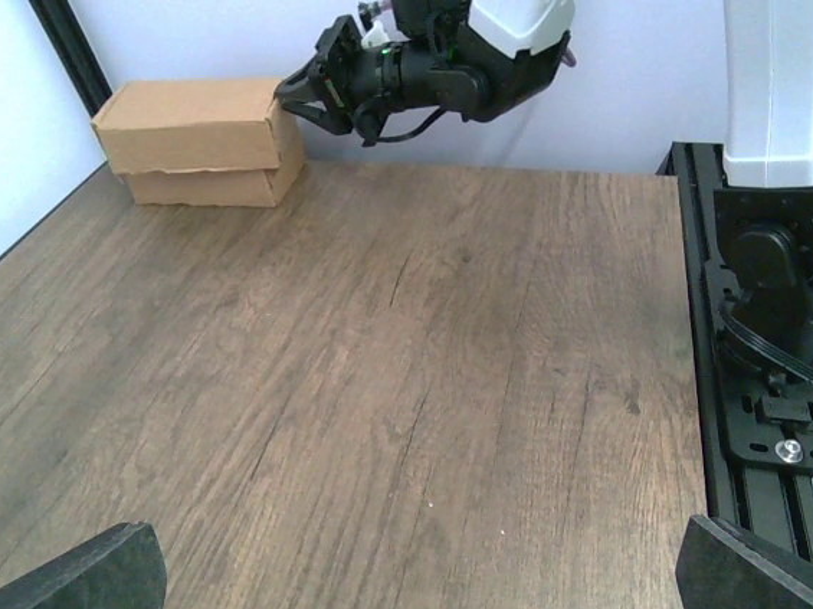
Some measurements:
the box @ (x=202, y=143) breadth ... 13.2 cm.
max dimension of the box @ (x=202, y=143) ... 20.3 cm.
